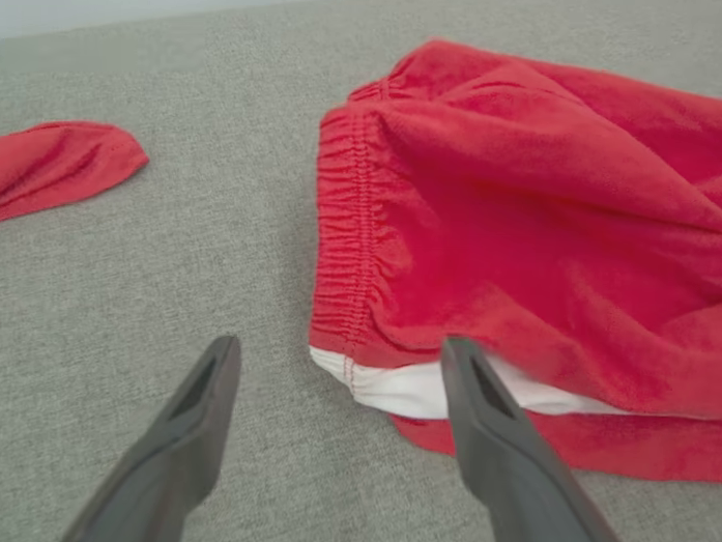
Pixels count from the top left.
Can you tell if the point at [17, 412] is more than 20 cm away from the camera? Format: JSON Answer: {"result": false}
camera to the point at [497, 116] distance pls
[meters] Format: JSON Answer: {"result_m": 0.154}
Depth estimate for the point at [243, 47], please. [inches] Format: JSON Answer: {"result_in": 11.2}
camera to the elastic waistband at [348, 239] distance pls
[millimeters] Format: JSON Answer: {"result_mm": 149}
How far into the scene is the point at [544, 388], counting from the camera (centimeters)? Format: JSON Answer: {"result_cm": 15.6}
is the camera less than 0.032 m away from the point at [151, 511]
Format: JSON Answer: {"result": false}
